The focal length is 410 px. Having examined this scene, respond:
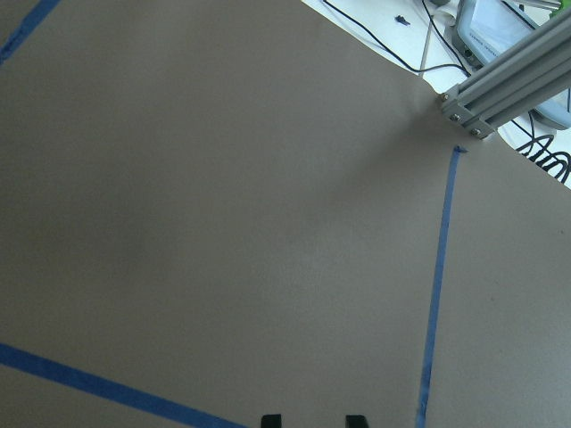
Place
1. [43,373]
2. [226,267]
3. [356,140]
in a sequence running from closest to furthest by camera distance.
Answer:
[43,373]
[226,267]
[356,140]

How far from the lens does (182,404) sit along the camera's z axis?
26.1 cm

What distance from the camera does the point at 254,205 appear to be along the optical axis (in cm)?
33.2

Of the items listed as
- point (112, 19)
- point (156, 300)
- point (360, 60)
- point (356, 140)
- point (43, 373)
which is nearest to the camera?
point (43, 373)

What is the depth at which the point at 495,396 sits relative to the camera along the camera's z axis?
0.382 m

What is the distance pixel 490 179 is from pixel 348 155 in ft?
0.652

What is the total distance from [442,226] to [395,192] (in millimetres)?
64

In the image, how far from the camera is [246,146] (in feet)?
1.140

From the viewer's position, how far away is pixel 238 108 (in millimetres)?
356

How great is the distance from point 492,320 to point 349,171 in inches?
8.16

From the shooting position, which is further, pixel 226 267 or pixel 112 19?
pixel 112 19

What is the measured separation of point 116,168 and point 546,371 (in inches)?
17.72

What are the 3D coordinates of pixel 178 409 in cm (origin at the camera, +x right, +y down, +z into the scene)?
(-6.7, 12.1, 25.9)

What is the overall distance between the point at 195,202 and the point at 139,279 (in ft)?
0.229

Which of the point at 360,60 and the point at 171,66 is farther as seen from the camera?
the point at 360,60

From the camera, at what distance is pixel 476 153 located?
1.598 ft

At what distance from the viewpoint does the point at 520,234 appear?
475mm

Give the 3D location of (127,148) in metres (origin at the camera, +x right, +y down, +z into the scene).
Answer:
(-0.115, -0.049, 0.301)

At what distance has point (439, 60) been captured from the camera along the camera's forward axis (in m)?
0.702

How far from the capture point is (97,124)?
0.297 meters

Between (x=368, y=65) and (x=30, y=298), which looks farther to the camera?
(x=368, y=65)

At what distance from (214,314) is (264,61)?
23.6 cm

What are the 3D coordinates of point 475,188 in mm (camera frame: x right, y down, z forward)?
(213, -31, 466)
